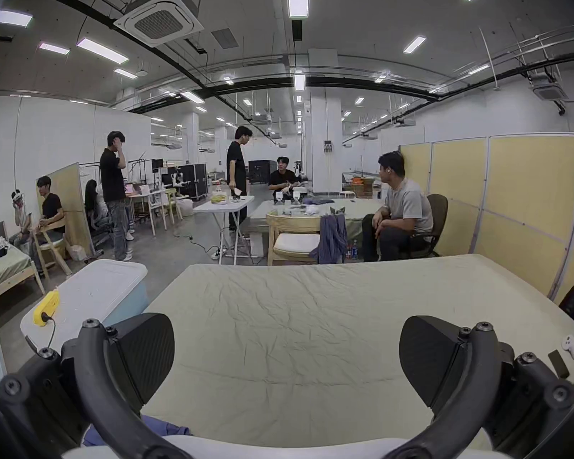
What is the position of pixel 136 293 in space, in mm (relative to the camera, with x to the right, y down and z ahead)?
(-620, 274, 669)

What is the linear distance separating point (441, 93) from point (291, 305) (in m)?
8.521

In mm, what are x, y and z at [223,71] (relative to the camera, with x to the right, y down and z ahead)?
(-2116, -5188, 5145)

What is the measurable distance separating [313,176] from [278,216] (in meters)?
5.597

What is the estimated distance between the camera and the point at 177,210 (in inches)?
157.87

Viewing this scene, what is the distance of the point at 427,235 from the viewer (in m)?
1.334

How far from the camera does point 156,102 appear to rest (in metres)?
5.260

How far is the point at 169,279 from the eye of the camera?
1862mm

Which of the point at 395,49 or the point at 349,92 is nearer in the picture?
the point at 395,49

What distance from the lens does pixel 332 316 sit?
731mm

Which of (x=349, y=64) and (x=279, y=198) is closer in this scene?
(x=279, y=198)

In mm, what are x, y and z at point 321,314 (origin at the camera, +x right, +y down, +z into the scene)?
(133, 333, 748)

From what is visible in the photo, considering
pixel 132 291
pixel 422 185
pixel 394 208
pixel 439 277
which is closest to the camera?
pixel 132 291

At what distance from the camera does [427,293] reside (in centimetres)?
77.4

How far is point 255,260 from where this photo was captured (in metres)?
2.283

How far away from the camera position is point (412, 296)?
2.552ft

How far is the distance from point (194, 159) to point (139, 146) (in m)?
2.389

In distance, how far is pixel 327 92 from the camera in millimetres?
5593

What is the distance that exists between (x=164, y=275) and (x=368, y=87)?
22.676 feet

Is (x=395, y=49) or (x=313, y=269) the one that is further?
(x=395, y=49)

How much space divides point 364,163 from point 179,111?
764.5 centimetres

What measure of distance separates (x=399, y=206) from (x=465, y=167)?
102.6cm

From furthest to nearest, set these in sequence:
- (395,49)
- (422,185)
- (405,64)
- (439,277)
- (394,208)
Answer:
(405,64), (395,49), (422,185), (394,208), (439,277)
